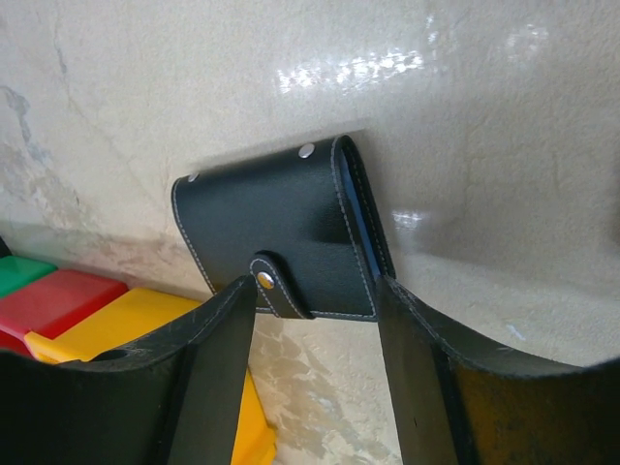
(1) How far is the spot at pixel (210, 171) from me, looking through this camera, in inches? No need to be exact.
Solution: 7 in.
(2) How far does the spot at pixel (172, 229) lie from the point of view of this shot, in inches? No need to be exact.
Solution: 10 in.
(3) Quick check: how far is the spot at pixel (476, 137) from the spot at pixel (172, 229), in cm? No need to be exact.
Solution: 19 cm.
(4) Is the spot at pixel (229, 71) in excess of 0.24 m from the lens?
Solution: No.
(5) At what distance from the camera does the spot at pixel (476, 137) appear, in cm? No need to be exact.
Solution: 13 cm.
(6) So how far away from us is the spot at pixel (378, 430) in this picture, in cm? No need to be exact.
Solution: 23 cm.
